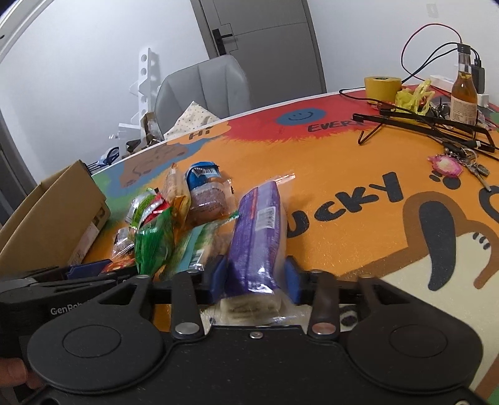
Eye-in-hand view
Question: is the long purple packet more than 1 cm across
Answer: Yes.

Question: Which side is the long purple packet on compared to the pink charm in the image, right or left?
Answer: Left.

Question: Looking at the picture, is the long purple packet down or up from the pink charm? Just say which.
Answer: Down.

